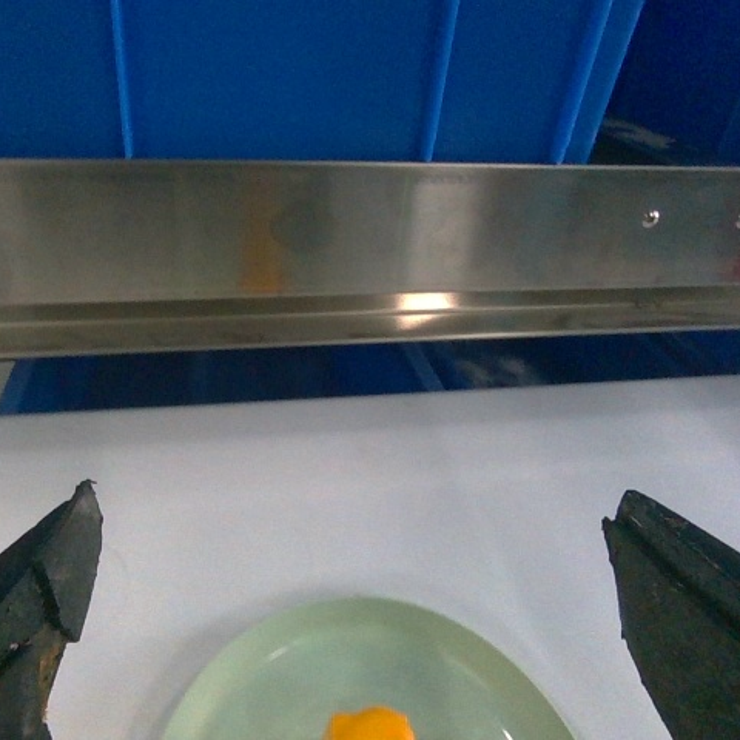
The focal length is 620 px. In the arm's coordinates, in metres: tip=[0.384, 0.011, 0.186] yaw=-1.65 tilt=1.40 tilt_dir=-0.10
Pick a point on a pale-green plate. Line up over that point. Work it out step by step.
Pale-green plate: pixel (253, 685)
Going straight down, the gripper lands: below the image
Offset right in the image ≈ -0.016 m
Offset up in the image ≈ 0.063 m
Image right, in the arm's axes = (cos(yaw), sin(yaw)) = (cos(-1.65), sin(-1.65)) = (-0.079, -0.997)
Image up, in the arm's axes = (-sin(yaw), cos(yaw)) = (0.997, -0.079)
Move = offset right × image right + offset up × image up = -0.016 × (-0.079, -0.997) + 0.063 × (0.997, -0.079) = (0.064, 0.011) m
Target = tip + move = (0.384, 0.011) + (0.064, 0.011) = (0.448, 0.022) m
Length of the move = √(0.064² + 0.011²) = 0.065 m
Lined up before the move (within 0.02 m)? 0.065 ≥ 0.02, so no
